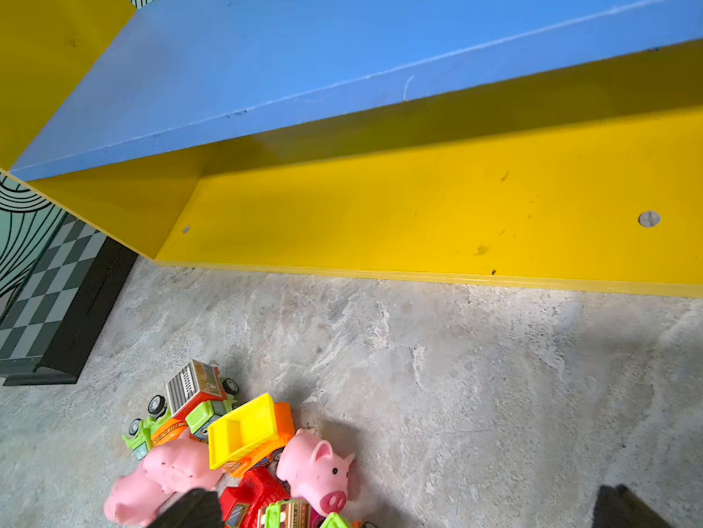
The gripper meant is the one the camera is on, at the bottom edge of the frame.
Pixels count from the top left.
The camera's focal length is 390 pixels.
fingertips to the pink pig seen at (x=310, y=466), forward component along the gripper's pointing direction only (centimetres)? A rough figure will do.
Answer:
The approach-axis offset between the TCP and the pink pig seen at (x=310, y=466) is 8 centimetres.
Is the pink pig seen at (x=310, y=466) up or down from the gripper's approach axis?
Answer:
To aim directly at the pink pig seen at (x=310, y=466), the end effector must shift, in its own frame, down.
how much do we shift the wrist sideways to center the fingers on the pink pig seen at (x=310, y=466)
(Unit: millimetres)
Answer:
For the fingers to line up with the pink pig seen at (x=310, y=466), the hand should shift 47 millimetres to the left.
